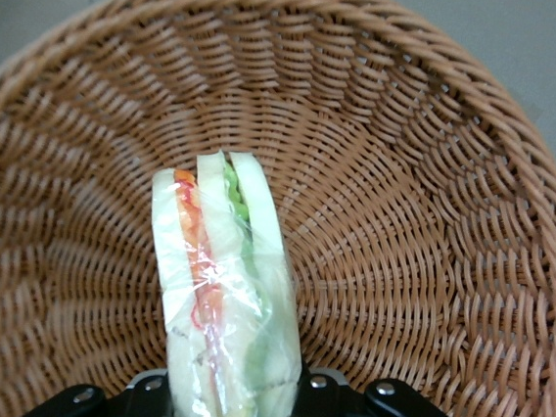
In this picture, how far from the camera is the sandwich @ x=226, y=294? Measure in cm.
12.8 cm.
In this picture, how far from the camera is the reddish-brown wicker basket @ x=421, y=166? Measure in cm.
19.5 cm.
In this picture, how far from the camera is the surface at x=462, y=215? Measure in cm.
19.0 cm.
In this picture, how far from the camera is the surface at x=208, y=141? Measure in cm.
20.0 cm.
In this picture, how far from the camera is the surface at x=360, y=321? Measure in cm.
20.2 cm.
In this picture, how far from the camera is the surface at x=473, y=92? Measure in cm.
15.6 cm.
